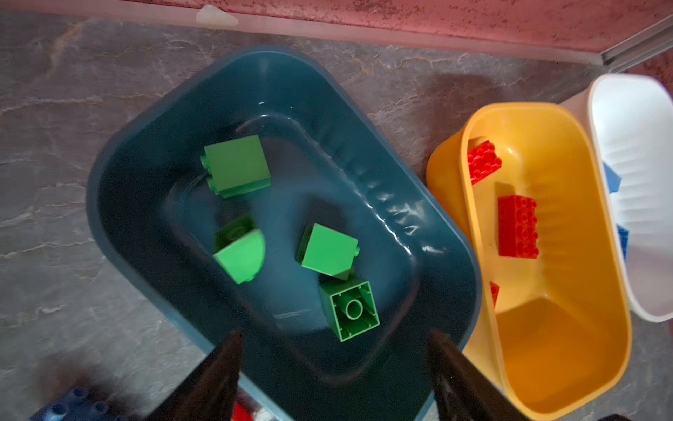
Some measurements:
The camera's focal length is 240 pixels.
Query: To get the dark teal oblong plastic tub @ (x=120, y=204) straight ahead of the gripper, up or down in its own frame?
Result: up
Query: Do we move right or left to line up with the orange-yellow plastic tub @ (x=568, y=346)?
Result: right
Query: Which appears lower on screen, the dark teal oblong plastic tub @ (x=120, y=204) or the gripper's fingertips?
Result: the gripper's fingertips
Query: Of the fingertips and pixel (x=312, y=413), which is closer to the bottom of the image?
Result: pixel (x=312, y=413)
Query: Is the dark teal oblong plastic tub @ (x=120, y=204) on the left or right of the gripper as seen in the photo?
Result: left
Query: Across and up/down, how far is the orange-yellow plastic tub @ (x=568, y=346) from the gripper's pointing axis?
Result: right: 24.6 centimetres; down: 14.1 centimetres
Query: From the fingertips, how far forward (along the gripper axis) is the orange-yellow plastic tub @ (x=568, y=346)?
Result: 9.5 centimetres
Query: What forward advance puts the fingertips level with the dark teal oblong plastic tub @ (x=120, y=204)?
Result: 6.1 centimetres
